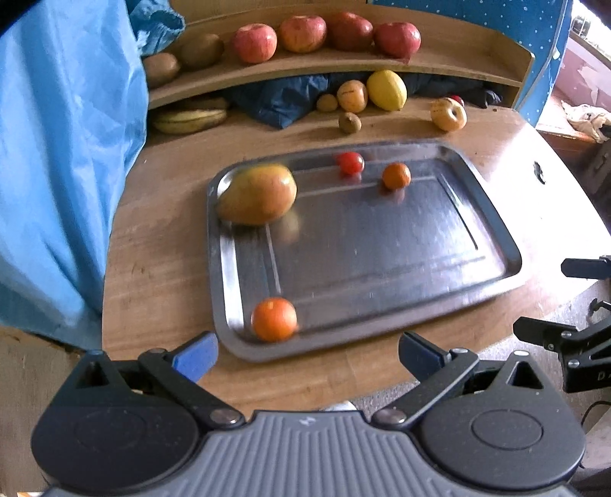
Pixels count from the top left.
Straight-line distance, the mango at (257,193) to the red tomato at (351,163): 11.1 cm.
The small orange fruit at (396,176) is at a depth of 26.6 cm.
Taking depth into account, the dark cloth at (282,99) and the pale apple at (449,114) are 22.4 cm apart.
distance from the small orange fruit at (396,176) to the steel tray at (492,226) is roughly 12.2 cm
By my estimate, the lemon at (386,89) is 31.8 cm from the camera.
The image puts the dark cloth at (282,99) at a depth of 32.6 cm.
